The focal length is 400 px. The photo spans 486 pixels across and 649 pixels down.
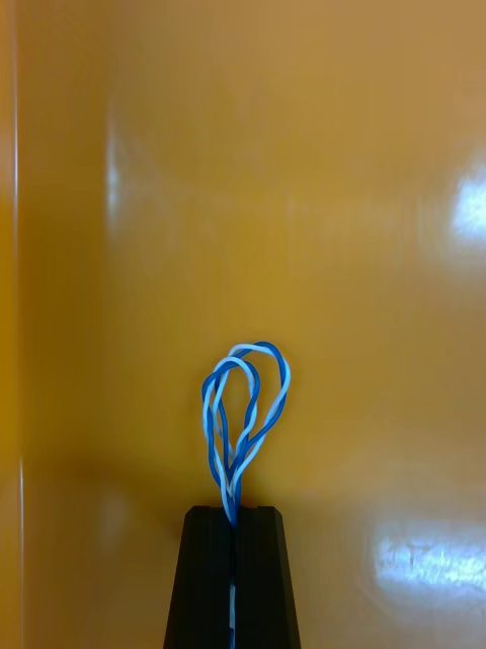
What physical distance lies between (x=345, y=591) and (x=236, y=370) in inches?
2.73

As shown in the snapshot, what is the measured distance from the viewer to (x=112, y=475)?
0.101 m

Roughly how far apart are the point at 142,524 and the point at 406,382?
7.6 centimetres

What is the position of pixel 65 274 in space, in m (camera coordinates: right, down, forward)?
(-0.039, -0.011, 0.091)

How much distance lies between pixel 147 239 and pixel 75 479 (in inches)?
2.51

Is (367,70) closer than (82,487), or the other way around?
(367,70)

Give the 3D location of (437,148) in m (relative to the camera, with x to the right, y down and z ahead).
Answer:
(0.043, -0.037, 0.084)

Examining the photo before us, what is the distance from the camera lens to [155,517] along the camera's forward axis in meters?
0.104

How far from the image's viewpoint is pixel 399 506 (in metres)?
0.101

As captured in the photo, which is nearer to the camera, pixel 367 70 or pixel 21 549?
pixel 367 70

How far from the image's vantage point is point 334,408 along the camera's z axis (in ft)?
0.316

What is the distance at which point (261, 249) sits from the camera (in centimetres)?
8.9

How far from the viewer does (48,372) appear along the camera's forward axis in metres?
0.096

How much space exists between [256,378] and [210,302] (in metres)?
0.021

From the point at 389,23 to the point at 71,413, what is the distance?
11.0cm

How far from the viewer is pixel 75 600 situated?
11.0cm

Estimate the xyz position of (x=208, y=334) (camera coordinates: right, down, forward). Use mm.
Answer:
(-6, 2, 93)

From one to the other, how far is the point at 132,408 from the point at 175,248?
0.040 m

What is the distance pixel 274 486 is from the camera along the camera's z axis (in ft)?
0.331

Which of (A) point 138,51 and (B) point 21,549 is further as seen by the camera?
(B) point 21,549

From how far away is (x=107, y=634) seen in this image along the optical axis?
113 mm
